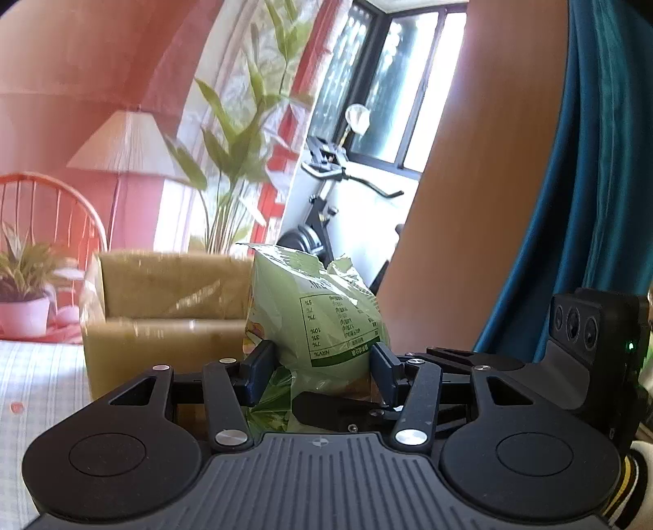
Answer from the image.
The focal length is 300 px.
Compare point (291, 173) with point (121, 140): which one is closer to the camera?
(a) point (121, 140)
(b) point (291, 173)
a
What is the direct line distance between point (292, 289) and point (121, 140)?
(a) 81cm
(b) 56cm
b
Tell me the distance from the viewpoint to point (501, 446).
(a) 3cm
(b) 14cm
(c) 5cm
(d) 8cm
c
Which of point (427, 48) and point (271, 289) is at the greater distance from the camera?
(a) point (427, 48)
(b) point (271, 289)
a
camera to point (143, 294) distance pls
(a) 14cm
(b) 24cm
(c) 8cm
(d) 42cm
d
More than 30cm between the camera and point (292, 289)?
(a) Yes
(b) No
b
